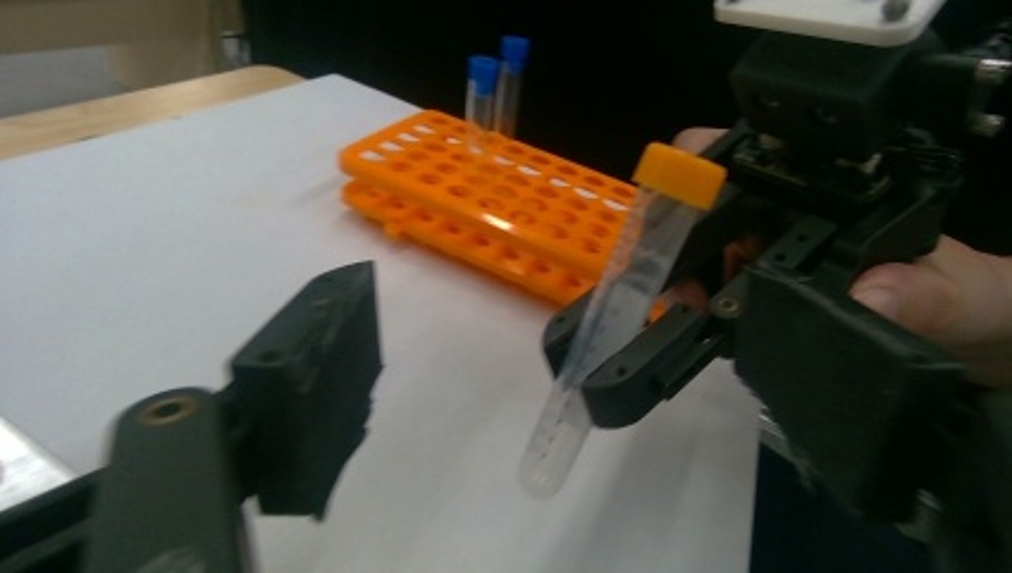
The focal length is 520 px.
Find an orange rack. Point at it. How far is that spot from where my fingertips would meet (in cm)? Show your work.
Where the fingertips would meet: at (552, 316), depth: about 11.2 cm
Orange rack: at (511, 208), depth: about 32.8 cm
Forward = object depth - fingertip depth = 32.8 - 11.2 = 21.6 cm
Right of the fingertips: about -0.5 cm
Down from the fingertips: about -5.5 cm
Straight-line distance = sqrt(forward^2 + right^2 + down^2) = sqrt(21.6^2 + (-0.5)^2 + (-5.5)^2) = 22.3 cm
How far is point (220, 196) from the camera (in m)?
0.356
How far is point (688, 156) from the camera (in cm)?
12.7
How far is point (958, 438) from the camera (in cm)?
6.1
